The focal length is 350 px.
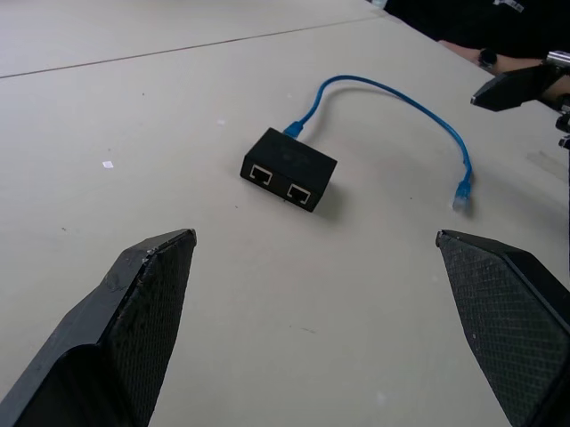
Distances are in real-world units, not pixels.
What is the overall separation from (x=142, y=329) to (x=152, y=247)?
19 millimetres

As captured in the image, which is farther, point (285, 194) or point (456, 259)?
point (285, 194)

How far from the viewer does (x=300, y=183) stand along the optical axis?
235 millimetres

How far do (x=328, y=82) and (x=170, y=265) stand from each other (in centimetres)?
34.9

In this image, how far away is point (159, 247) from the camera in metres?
0.079

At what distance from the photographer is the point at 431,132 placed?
390 mm

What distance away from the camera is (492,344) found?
7.5 centimetres

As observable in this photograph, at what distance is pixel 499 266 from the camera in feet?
0.240

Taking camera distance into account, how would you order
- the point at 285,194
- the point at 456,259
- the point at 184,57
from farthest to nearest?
1. the point at 184,57
2. the point at 285,194
3. the point at 456,259

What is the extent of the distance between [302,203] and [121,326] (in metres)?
0.191

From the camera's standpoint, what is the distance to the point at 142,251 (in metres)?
0.077

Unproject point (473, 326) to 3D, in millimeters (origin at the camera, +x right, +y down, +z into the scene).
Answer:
(45, 27, 83)

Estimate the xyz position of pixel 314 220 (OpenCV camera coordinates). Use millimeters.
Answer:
(21, 4, 243)

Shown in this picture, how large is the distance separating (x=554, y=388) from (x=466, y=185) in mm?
298

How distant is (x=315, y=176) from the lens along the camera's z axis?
0.244 m

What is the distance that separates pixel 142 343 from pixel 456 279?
0.077m

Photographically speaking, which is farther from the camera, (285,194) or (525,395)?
(285,194)

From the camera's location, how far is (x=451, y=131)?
0.397 m

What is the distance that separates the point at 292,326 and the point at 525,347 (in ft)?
0.421

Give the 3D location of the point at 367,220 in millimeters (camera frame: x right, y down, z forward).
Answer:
(61, 4, 261)

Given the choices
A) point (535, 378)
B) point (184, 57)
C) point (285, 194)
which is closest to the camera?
point (535, 378)

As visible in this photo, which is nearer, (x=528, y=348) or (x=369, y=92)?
(x=528, y=348)

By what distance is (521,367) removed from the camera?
6.5cm
